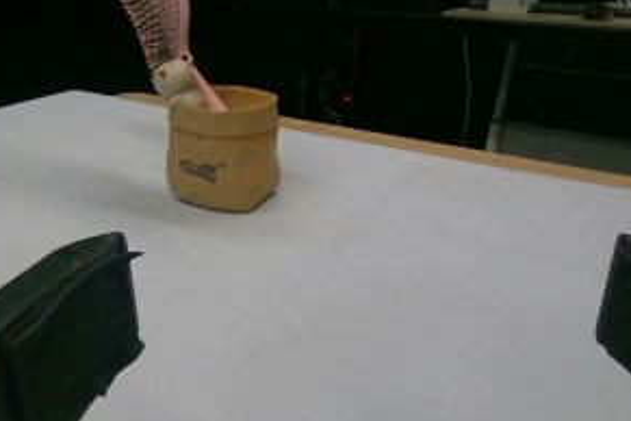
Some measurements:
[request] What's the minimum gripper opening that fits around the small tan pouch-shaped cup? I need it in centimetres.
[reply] 7.5 centimetres
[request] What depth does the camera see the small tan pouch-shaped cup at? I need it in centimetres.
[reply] 32.4 centimetres
